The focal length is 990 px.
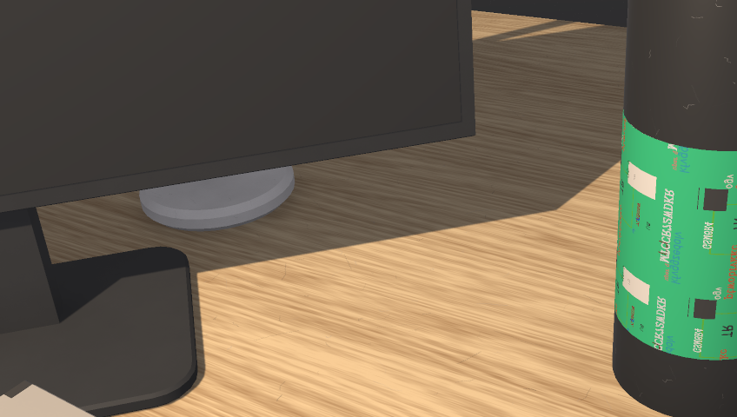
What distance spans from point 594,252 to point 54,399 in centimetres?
44.0

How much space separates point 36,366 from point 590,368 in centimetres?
32.2

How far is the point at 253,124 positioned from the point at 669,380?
269 millimetres

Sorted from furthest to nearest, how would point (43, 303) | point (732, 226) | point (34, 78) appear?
point (43, 303) → point (34, 78) → point (732, 226)

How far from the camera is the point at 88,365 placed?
58.0cm

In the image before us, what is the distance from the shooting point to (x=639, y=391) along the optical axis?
0.523 metres

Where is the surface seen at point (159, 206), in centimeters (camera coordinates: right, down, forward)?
(-15.6, -0.2, 73.4)

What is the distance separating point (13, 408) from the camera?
294 millimetres

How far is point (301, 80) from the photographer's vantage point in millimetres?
568

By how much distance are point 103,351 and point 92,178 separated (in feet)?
0.344

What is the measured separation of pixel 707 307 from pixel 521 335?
135 mm

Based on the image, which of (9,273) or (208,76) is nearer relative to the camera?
(208,76)

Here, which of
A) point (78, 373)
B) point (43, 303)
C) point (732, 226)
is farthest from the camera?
point (43, 303)

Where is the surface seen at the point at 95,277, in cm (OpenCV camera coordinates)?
(-18.5, 4.7, 66.6)

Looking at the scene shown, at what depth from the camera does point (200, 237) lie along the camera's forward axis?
2.370 feet

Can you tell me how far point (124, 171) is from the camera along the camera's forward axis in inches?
22.52

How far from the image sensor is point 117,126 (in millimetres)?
559

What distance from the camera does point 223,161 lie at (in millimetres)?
582

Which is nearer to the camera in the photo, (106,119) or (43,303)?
(106,119)

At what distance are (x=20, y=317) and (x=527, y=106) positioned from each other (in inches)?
18.68

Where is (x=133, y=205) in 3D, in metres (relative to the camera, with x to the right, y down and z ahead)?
(-0.185, -0.002, 0.776)

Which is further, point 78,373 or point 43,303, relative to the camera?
point 43,303

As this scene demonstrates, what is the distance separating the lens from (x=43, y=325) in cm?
61.9
